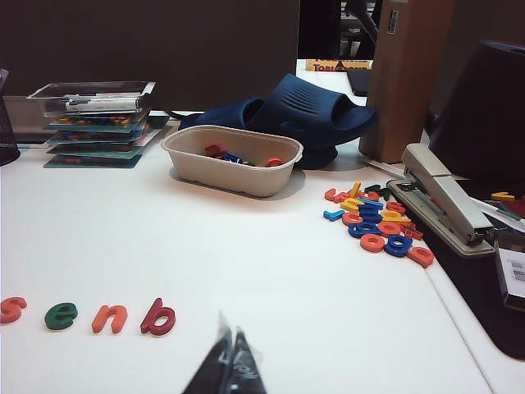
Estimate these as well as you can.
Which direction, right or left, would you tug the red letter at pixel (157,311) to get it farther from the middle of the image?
left
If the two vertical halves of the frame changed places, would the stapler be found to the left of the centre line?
yes
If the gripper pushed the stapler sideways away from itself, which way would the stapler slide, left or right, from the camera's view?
right
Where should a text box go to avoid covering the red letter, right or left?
right
